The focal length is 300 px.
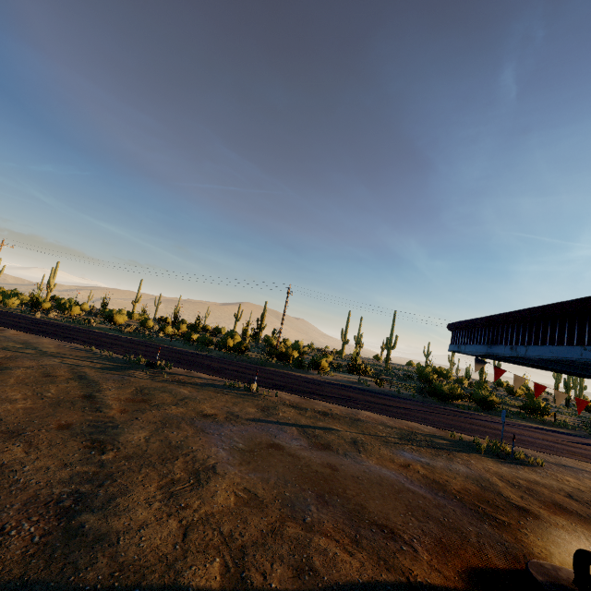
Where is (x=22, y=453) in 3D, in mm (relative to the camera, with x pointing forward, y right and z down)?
(6426, -5934, 3444)

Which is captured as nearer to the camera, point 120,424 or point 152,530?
point 152,530

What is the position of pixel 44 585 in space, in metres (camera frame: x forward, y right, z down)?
(3.68, -3.12, 3.61)

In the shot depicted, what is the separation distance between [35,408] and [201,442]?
5.21 meters

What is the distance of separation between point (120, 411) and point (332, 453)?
23.8ft

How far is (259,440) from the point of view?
378 inches

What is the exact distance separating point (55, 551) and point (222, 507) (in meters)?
2.65

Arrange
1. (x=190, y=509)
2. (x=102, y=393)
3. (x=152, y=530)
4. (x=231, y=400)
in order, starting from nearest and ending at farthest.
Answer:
1. (x=152, y=530)
2. (x=190, y=509)
3. (x=102, y=393)
4. (x=231, y=400)

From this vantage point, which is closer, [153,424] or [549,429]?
[153,424]

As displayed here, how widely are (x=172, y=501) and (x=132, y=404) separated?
6.22 meters

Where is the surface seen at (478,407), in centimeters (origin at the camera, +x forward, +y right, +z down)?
(2586, 1604, 982)

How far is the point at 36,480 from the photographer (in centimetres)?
562

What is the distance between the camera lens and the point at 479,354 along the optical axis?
21.5ft

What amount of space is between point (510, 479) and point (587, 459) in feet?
27.8

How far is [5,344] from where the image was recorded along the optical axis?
16.2m

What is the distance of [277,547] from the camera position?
509 centimetres

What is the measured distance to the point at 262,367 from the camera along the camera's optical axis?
25.5m

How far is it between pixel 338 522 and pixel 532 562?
3.79 m

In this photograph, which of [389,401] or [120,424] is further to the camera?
[389,401]

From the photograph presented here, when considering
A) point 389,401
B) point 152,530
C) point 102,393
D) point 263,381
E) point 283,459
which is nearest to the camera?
point 152,530

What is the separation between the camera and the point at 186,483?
6.46m

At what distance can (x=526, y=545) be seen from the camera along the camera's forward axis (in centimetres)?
669

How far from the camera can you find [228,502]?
6.07 metres
